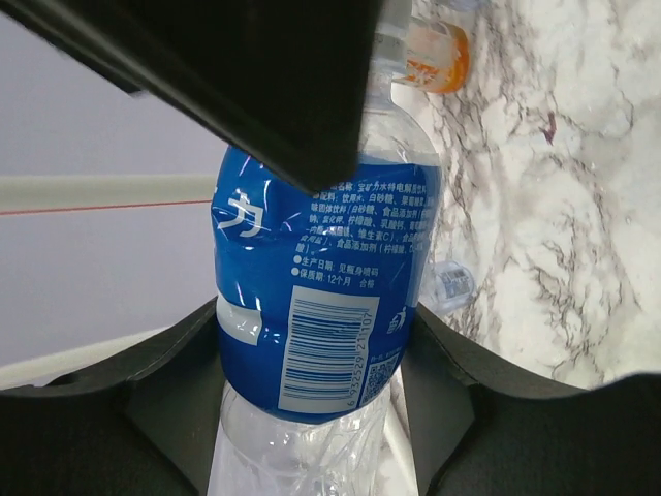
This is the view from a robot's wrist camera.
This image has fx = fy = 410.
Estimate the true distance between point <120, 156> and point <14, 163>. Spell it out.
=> thirteen centimetres
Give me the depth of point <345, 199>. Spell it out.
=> nine centimetres
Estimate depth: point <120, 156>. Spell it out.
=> sixty-one centimetres
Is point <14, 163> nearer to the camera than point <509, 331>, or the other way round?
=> point <509, 331>
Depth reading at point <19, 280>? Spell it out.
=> fifty-three centimetres
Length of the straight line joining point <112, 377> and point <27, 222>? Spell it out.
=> fifty-nine centimetres
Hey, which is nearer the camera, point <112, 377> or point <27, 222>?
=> point <112, 377>
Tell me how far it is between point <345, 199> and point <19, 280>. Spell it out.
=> sixty-one centimetres
